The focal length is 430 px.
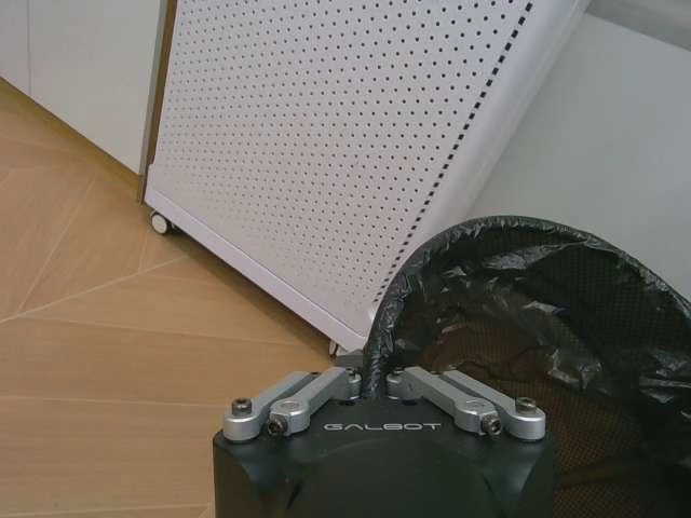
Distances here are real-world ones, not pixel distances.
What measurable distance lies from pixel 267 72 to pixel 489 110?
33.6 centimetres

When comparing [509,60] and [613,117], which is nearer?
[509,60]

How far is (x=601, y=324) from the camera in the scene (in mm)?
250

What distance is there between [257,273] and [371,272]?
231 mm

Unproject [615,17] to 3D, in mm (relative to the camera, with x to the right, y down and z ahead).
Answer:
(528, -488, 832)

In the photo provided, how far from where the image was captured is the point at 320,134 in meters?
0.628

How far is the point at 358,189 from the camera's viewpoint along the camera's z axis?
24.57 inches

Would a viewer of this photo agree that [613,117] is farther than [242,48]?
Yes

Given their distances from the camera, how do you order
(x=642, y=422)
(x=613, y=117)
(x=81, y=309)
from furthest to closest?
(x=613, y=117), (x=81, y=309), (x=642, y=422)

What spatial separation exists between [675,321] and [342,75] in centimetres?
49.5

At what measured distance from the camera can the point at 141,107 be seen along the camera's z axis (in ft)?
2.738

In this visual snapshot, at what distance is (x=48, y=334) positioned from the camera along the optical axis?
60.8 cm

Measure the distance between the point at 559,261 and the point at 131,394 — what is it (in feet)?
1.870

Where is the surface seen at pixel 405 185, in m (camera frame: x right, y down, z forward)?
(0.079, -0.110, 0.589)

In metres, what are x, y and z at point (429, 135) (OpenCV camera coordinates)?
(0.106, -0.169, 0.554)

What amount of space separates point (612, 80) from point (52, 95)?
4.019 feet

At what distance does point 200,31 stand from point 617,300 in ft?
2.328

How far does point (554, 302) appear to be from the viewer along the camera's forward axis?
257 millimetres

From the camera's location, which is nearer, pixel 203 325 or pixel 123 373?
pixel 123 373

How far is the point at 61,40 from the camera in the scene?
2.926 ft

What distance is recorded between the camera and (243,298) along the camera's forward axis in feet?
2.717

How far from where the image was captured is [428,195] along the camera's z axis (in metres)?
0.580

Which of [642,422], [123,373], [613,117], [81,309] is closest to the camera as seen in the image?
[642,422]
